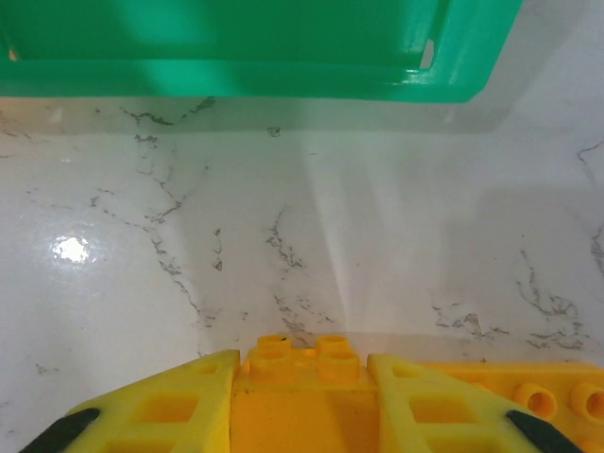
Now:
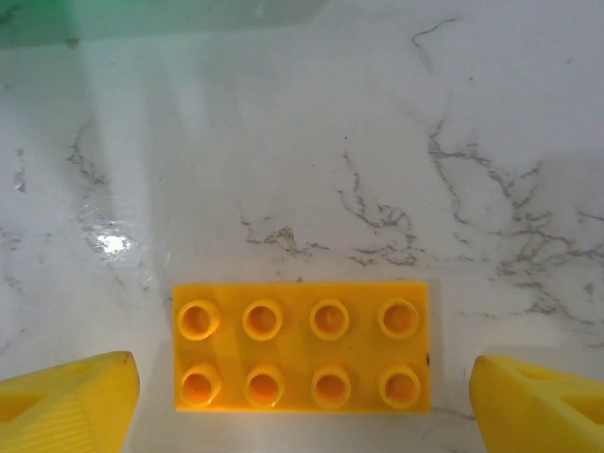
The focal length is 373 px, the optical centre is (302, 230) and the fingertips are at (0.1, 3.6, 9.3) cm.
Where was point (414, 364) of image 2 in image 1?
out of view
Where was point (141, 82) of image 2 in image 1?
[339, 173]
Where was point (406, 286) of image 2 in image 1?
[595, 373]
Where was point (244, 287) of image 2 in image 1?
[456, 372]
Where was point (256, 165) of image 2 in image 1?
[445, 256]
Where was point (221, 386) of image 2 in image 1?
out of view
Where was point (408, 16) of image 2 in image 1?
[574, 134]
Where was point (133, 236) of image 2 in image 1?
[330, 318]
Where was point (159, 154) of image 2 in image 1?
[356, 242]
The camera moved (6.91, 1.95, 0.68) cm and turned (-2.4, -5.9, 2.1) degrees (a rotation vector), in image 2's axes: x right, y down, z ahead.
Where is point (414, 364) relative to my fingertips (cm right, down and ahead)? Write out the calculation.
Same point in image 1: out of view, so can't triangulate
Depth ≈ 8.8 cm
Right of the camera = (x − centre x) × depth / focal length = (414 − 302) × 8.8 / 373 = 2.6 cm
Down from the camera = (y − centre y) × depth / focal length = (364 − 230) × 8.8 / 373 = 3.2 cm
Offset = (right, down, depth) − fingertips = (2.6, 3.2, 8.8) − (0.1, 3.6, 9.3) = (2.5, -0.4, -0.5) cm
Would closing now pinch that exact spot? maybe
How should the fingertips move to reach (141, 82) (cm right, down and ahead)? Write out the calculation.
Same point in image 1: (339, 173)
Lens distortion: small
Corrected for the turn = (339, 173) rotated by (2.4, 5.9, -2.1) degrees = (376, 154)
Parallax in x = 376 − 141 = 235 px
Pixels from centre = 376 − 302 = 74 px
Depth = (focal length × move right − pixels from centre × move ahead) / parallax = (373 × 6.91 − 74 × 0.68) / 235 = (2577.43 − 50.32) / 235 = 2527.11 / 235 = 10.8 cm
Right of the camera = (x − centre x) × depth / focal length = (141 − 302) × 10.8 / 373 = -4.7 cm
Down from the camera = (y − centre y) × depth / focal length = (82 − 230) × 10.8 / 373 = -4.3 cm
Offset = (right, down, depth) − fingertips = (-4.7, -4.3, 10.8) − (0.1, 3.6, 9.3) = (-4.8, -7.9, 1.5) cm
Would closing now pinch that exact spot? no
